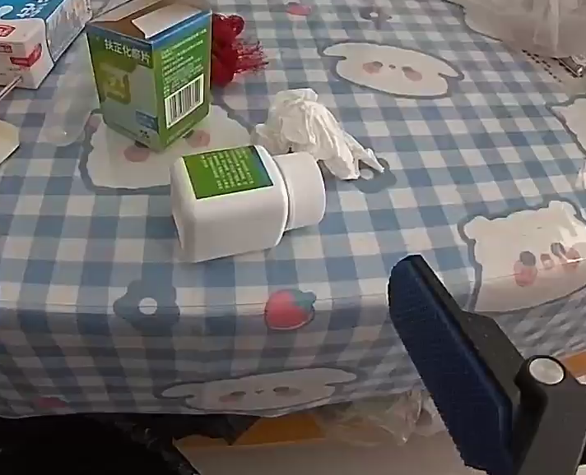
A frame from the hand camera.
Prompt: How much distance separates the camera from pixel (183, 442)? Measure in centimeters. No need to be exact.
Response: 47 centimeters.

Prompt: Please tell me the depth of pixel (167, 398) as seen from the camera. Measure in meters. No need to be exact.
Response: 0.32 meters.

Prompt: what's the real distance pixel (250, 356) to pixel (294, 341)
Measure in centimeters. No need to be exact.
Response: 3 centimeters.

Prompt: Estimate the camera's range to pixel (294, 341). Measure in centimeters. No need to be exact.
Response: 26 centimeters.

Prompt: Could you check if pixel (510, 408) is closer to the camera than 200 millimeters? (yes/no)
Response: Yes.

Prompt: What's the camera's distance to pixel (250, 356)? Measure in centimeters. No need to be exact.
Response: 27 centimeters.

